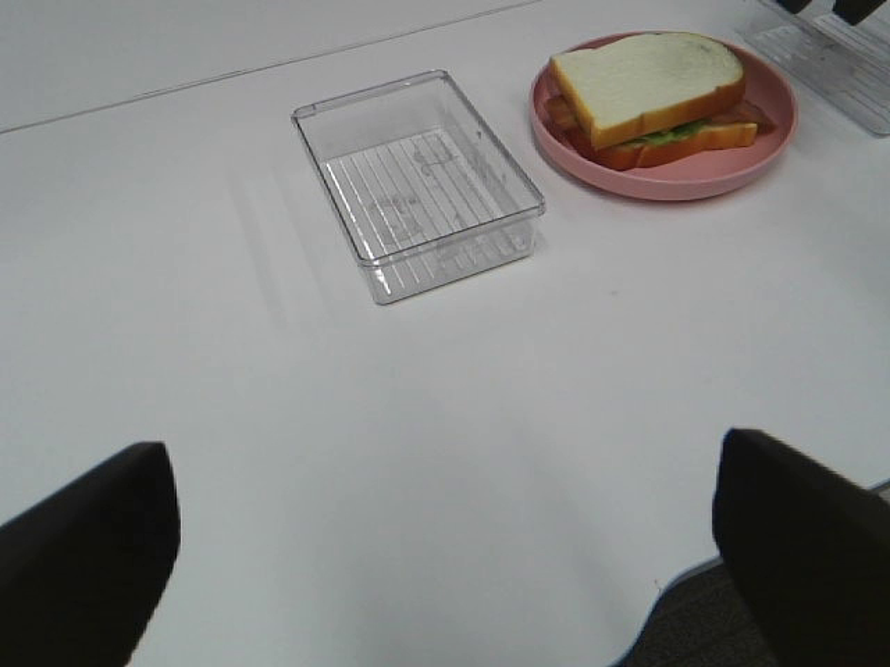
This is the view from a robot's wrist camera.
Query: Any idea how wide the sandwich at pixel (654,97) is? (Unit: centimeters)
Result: About 14.7 centimeters
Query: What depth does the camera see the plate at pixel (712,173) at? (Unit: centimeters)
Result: About 53.7 centimeters
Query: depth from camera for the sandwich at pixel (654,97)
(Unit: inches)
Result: About 20.6 inches
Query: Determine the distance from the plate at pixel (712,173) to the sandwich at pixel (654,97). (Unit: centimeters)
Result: About 7.5 centimeters
